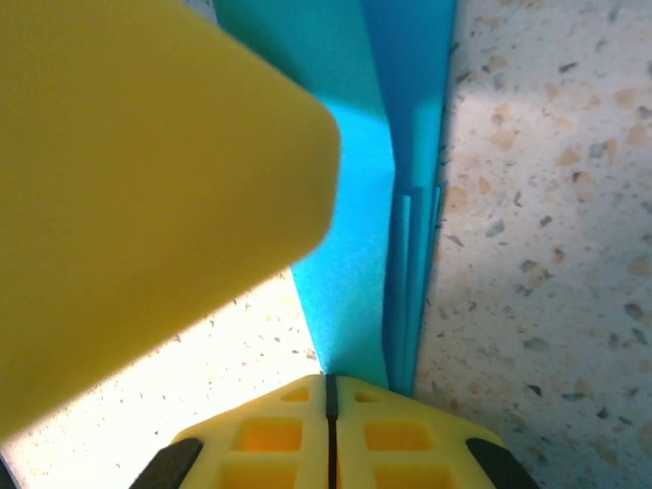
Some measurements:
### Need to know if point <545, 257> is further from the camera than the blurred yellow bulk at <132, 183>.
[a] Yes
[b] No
a

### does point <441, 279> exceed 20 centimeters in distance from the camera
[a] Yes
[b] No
b

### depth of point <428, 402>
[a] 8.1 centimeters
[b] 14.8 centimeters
a

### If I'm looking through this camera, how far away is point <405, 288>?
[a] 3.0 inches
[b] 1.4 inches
a

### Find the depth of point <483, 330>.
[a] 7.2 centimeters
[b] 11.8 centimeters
a

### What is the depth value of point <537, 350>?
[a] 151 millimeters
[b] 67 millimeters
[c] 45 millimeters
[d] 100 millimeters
b

